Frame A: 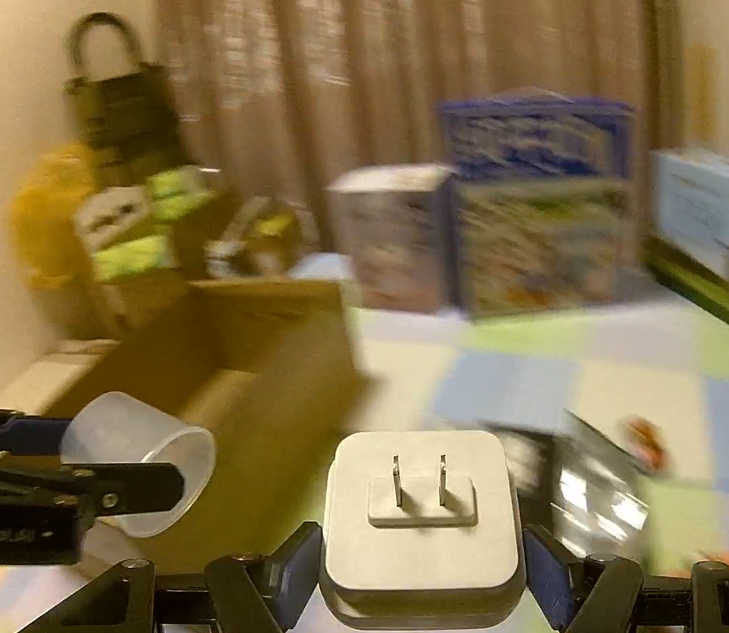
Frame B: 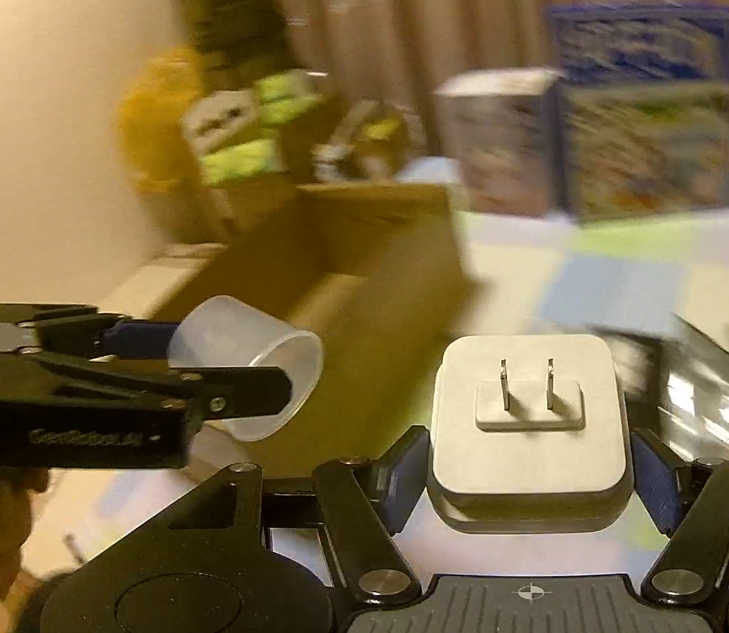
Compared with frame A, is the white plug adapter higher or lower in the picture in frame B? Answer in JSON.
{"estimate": "higher"}

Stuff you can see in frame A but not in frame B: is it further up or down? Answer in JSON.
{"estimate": "up"}

